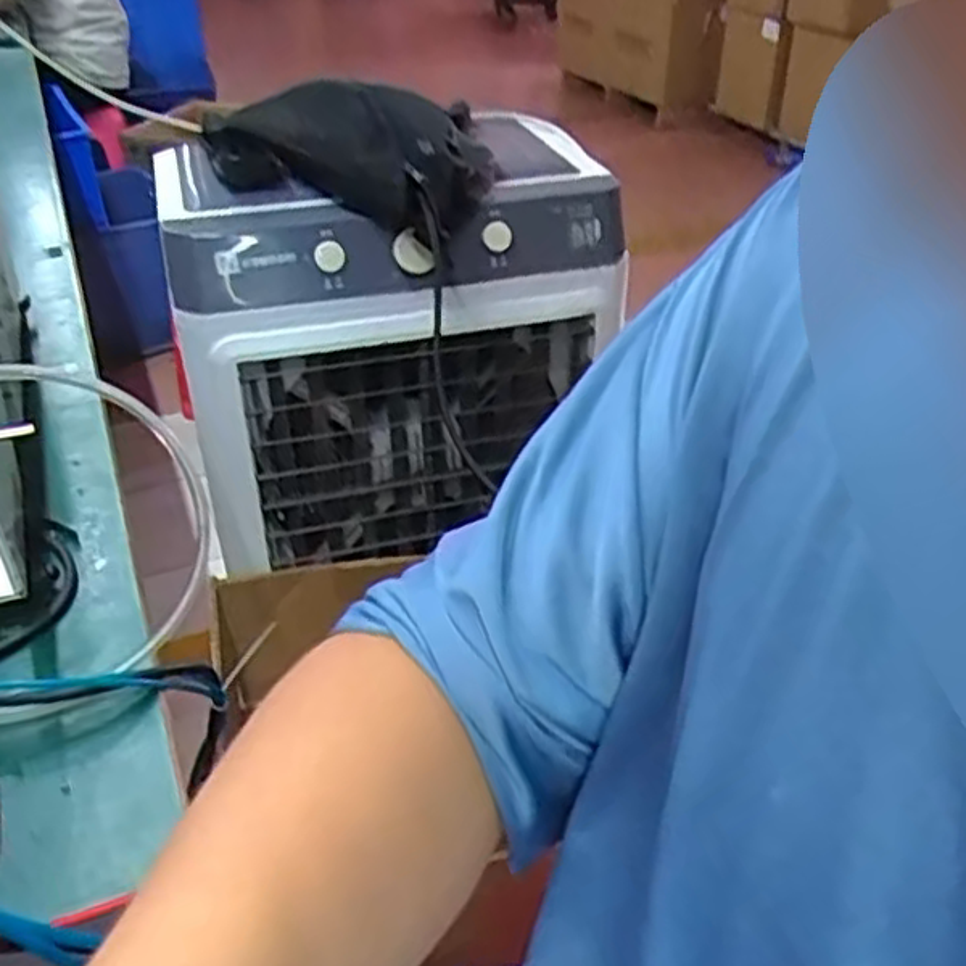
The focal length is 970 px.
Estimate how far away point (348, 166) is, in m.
0.808
